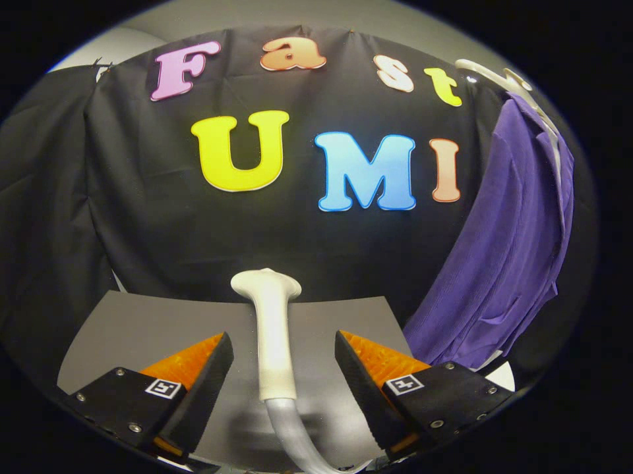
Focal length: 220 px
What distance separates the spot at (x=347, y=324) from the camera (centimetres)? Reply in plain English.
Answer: From the viewpoint of this photo, the spot at (x=347, y=324) is 27.8 cm away.
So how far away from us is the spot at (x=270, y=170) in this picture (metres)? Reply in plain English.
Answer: The range from the camera to the spot at (x=270, y=170) is 0.660 m.
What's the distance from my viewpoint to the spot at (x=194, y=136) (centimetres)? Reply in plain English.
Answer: The spot at (x=194, y=136) has a depth from the camera of 54.2 cm.
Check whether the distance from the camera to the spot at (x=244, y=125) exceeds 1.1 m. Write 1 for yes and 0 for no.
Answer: 0
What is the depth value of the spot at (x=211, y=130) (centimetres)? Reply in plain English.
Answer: Along the camera's viewing axis, the spot at (x=211, y=130) is 55.3 cm out.
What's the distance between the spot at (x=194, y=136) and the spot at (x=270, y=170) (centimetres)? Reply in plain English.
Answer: From the spot at (x=194, y=136) to the spot at (x=270, y=170) it is 29.0 cm.
